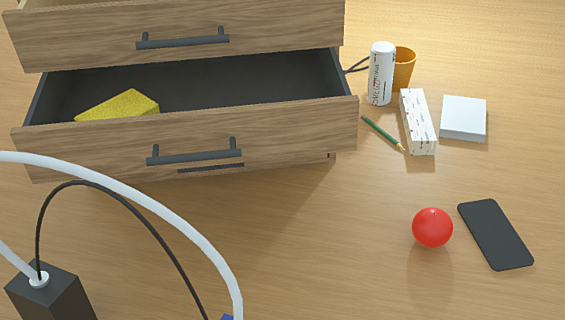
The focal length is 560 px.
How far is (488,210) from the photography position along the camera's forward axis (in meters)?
0.96

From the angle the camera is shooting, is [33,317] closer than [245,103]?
Yes

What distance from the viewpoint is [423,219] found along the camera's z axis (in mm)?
885

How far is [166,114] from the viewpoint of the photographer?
27.74 inches

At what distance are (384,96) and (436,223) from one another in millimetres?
404

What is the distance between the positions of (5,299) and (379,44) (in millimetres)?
829

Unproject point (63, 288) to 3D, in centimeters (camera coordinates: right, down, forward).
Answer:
(-28.1, 16.4, 72.2)

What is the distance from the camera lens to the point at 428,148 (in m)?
1.08

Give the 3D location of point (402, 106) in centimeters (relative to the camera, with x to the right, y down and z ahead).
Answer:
(25.6, -11.5, 118.4)

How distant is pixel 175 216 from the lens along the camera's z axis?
1.861ft

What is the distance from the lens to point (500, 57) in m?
1.36

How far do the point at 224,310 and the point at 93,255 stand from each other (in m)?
0.25

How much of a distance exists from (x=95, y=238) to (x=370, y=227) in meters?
0.47

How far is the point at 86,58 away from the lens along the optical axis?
75.5 cm

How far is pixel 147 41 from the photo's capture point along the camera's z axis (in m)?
0.72

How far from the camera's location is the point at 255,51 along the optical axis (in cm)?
77.7

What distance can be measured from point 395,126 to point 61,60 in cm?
67.4

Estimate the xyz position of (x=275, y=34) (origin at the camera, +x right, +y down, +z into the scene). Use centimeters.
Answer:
(-0.9, -17.1, 76.3)

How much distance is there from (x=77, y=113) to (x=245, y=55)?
0.949ft
